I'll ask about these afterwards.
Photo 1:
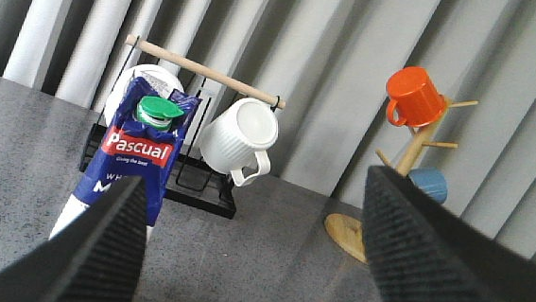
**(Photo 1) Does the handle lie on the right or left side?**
left

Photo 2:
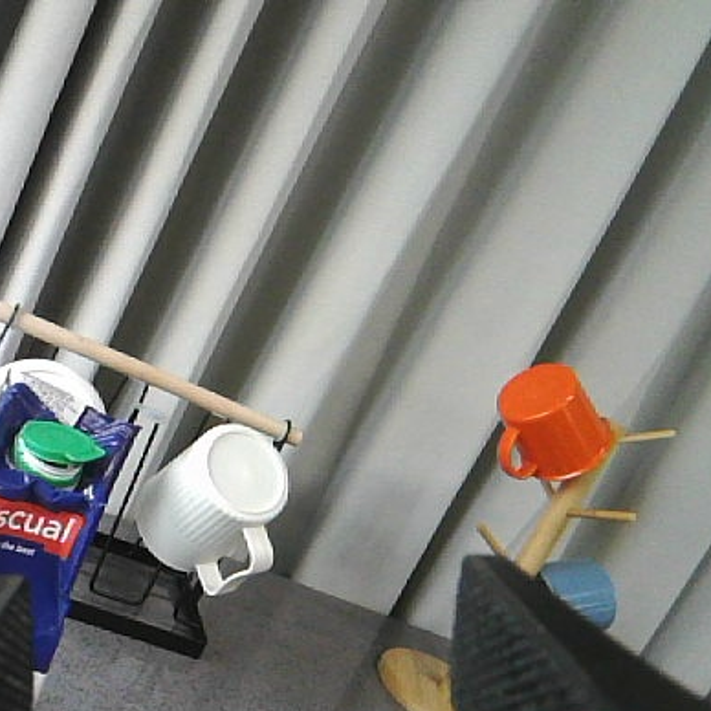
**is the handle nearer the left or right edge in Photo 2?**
left

